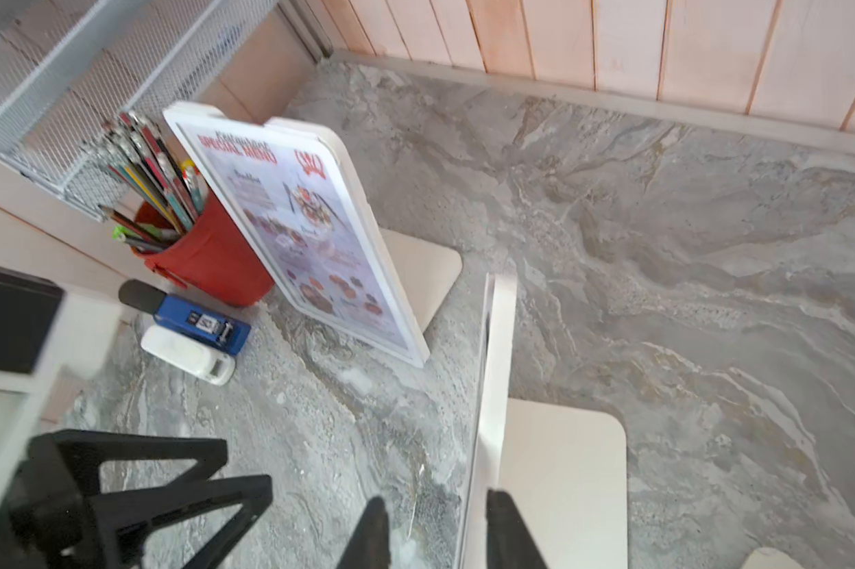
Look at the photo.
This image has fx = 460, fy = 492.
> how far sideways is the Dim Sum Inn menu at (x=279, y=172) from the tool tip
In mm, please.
Left 111 millimetres.
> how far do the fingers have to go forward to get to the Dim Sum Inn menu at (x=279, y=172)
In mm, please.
224 millimetres.
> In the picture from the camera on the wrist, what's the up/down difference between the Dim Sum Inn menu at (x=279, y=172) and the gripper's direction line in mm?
Up 3 millimetres.
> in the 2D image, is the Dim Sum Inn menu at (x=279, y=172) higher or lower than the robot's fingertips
Higher.
